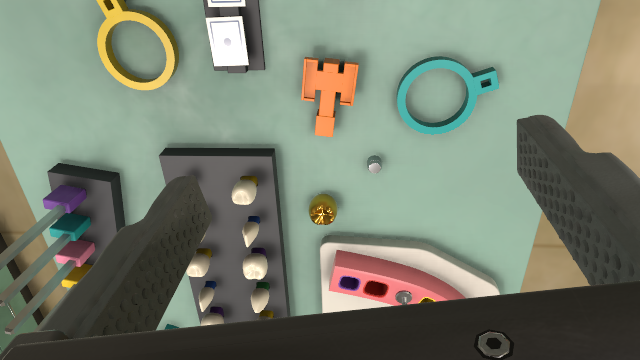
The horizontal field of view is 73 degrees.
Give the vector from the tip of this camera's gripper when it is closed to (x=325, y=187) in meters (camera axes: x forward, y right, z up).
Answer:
(0.325, -0.005, -0.011)

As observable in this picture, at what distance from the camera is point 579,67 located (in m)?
0.391

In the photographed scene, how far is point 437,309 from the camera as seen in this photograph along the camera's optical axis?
0.062 m

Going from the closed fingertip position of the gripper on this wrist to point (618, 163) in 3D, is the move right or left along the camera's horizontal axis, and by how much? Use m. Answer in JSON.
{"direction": "right", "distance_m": 0.061}

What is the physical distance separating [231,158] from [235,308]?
22.1cm

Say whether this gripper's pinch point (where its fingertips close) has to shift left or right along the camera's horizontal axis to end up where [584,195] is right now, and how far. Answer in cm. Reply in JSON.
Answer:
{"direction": "right", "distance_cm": 4.9}

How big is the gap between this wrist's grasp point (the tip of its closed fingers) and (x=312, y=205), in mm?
317

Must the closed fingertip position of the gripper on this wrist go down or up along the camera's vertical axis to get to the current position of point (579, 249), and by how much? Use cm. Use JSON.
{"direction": "down", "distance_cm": 1.9}

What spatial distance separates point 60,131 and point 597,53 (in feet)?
4.306

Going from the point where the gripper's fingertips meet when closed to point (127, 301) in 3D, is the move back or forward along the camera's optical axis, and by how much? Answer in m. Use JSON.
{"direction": "back", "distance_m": 0.043}

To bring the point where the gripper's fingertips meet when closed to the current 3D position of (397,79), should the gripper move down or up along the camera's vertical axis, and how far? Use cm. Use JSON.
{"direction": "up", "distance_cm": 9.3}

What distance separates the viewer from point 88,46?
1.369 feet

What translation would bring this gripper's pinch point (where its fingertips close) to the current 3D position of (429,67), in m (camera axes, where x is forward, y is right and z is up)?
(0.238, 0.088, 0.099)

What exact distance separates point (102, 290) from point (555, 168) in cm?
11.8

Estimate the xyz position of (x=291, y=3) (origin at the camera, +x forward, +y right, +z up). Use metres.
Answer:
(0.383, -0.025, 0.156)

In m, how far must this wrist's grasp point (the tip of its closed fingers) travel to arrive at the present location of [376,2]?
0.274

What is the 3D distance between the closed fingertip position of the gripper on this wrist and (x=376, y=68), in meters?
0.277

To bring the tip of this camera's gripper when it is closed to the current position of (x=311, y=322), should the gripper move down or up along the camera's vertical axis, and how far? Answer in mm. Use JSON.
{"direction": "down", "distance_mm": 24}

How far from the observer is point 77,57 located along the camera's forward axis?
42.4 cm

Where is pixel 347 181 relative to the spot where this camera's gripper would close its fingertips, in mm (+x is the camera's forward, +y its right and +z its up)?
(319, 19, -4)
